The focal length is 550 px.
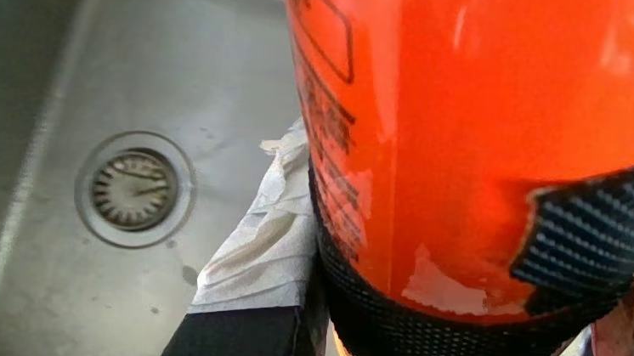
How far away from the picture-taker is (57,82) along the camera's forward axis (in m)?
0.59

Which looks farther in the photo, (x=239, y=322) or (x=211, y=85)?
(x=211, y=85)

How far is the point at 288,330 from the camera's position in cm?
8.4

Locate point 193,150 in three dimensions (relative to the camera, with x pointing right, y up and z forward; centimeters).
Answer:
(-12.3, 2.8, 58.6)

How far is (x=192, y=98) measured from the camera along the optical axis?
592mm

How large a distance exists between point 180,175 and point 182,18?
0.548 feet

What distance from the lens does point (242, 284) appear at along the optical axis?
0.09 m

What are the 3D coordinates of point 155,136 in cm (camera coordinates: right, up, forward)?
(-16.0, 4.3, 58.8)

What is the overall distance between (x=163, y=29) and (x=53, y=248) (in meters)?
0.24

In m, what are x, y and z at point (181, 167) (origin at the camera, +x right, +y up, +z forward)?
(-0.134, 0.011, 0.585)

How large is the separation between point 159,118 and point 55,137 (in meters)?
0.10

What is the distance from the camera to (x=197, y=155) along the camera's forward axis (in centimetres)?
58.6

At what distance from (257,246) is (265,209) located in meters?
0.01

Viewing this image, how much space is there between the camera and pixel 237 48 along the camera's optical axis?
1.963 ft

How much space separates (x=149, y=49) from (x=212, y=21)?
0.230 ft

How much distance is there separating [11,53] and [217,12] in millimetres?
192

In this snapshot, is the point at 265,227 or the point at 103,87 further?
the point at 103,87

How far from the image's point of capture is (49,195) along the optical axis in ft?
1.92

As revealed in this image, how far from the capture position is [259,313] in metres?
0.09

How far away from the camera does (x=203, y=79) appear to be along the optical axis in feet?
1.95

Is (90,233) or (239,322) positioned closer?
(239,322)
